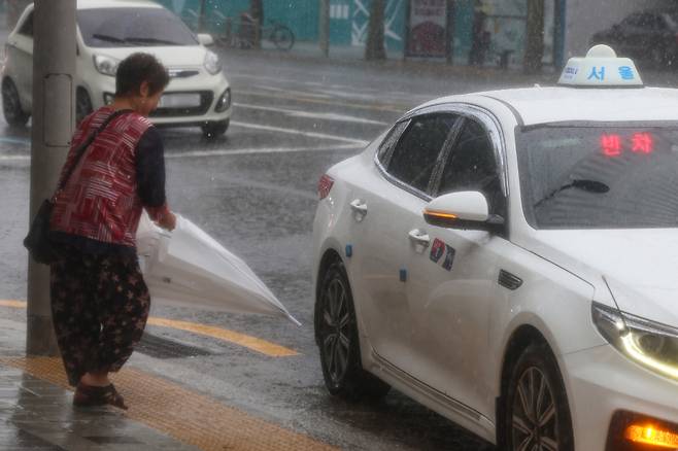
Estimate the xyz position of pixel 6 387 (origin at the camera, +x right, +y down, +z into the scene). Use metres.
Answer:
(-1.44, 0.71, 6.88)

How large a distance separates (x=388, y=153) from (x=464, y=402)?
1.76 metres

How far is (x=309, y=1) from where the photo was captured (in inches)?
2138

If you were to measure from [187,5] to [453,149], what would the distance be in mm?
53510

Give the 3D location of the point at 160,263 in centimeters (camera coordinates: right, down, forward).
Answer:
(-78, 16, 689)

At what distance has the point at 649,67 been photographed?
141ft

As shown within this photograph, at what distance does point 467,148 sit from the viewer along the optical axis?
6.56 meters

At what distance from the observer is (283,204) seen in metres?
14.5

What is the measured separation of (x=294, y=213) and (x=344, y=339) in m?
6.61

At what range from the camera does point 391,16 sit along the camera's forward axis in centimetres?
4988

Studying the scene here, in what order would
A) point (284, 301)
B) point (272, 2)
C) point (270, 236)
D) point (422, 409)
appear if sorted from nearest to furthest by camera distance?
1. point (422, 409)
2. point (284, 301)
3. point (270, 236)
4. point (272, 2)

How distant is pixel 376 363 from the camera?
6.99m

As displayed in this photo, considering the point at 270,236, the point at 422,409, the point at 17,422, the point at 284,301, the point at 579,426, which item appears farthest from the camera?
the point at 270,236

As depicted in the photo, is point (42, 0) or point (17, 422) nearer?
point (17, 422)

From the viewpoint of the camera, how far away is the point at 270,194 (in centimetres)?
1511

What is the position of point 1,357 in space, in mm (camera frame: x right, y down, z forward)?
(-1636, 642, 7680)

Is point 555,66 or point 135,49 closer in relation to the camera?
point 135,49

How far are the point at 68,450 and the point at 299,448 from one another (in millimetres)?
976

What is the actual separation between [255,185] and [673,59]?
29889mm

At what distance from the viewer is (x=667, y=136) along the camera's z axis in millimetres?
6273

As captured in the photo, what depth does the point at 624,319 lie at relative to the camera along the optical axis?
16.2 ft

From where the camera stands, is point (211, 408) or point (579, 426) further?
point (211, 408)

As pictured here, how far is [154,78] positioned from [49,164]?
3.78 ft
